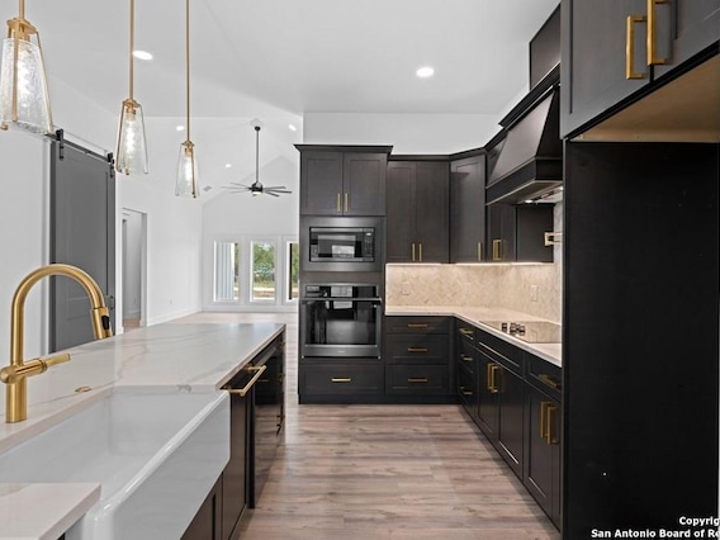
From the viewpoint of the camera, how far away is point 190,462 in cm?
111

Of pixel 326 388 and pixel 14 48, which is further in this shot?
pixel 326 388

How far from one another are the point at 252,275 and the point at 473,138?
8.69m

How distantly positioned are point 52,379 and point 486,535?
6.76ft

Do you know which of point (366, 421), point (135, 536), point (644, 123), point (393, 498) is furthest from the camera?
point (366, 421)

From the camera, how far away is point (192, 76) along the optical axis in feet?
14.0

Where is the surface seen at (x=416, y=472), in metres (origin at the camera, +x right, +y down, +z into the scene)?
(0.37, 1.31, 2.94)

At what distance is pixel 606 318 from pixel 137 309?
10726 millimetres

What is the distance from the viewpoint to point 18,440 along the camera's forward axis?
3.56 ft

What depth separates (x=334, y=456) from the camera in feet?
10.4

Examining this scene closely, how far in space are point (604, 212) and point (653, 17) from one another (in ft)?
2.27

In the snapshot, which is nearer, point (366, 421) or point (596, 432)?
point (596, 432)

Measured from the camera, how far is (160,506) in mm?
907

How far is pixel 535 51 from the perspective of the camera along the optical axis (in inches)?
132

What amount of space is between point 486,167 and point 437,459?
2.61m

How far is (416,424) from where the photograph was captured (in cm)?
388

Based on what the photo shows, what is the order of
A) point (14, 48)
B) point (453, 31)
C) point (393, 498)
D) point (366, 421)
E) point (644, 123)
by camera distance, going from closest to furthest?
1. point (14, 48)
2. point (644, 123)
3. point (393, 498)
4. point (453, 31)
5. point (366, 421)

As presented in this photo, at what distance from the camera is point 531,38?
133 inches

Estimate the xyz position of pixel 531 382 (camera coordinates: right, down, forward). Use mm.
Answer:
(938, 613, 2480)

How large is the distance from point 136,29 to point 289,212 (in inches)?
350

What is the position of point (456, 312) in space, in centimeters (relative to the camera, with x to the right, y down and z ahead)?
(94, 41, 439)

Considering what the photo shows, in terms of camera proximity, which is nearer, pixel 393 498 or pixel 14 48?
pixel 14 48

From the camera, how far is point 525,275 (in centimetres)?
413
